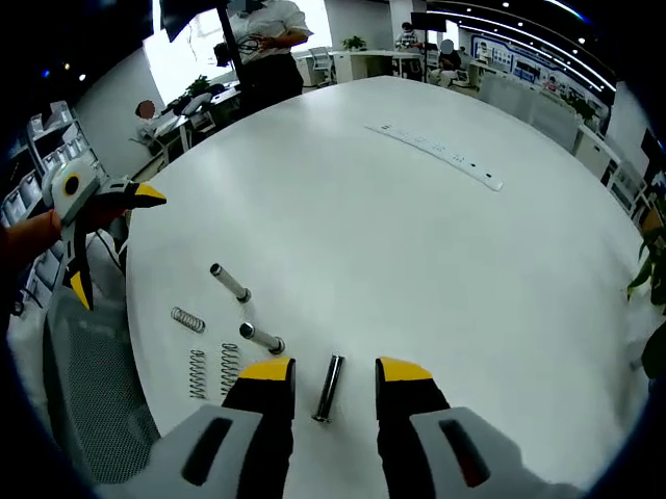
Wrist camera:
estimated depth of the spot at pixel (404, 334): 18.0 cm
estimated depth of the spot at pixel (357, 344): 18.1 cm
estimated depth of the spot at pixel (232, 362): 17.9 cm
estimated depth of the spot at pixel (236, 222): 28.7 cm
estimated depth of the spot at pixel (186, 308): 21.9 cm
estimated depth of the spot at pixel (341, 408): 15.1 cm
